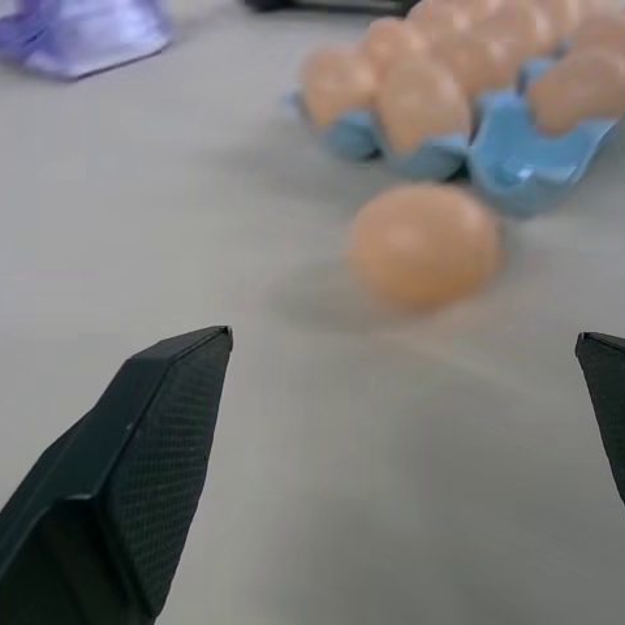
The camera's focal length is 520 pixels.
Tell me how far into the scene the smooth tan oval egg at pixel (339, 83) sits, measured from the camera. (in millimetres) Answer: The depth of the smooth tan oval egg at pixel (339, 83) is 253 mm.
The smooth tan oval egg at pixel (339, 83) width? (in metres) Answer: The smooth tan oval egg at pixel (339, 83) is approximately 0.036 m in width.
